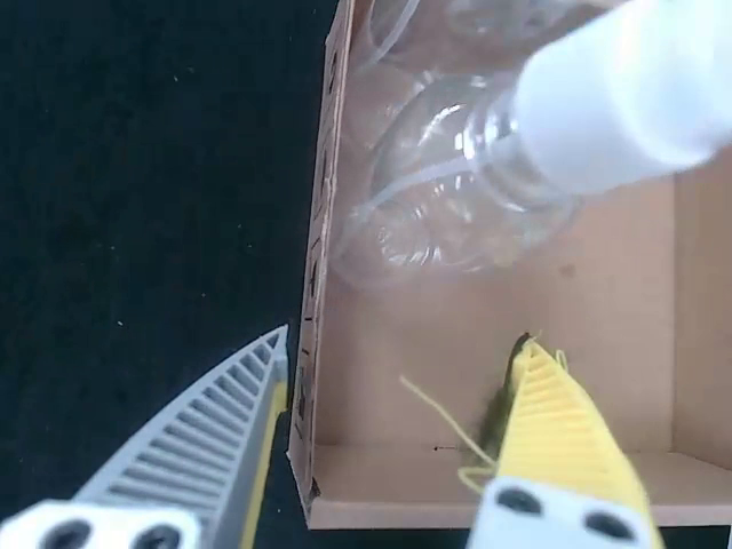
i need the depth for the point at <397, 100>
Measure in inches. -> about 7.7 inches
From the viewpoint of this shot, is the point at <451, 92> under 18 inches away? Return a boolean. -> true
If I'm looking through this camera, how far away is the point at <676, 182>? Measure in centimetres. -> about 21.8 centimetres
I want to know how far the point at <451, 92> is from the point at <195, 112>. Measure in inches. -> about 3.7 inches
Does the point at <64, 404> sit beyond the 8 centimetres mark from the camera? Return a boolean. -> true
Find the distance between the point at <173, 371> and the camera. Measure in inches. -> about 6.6 inches
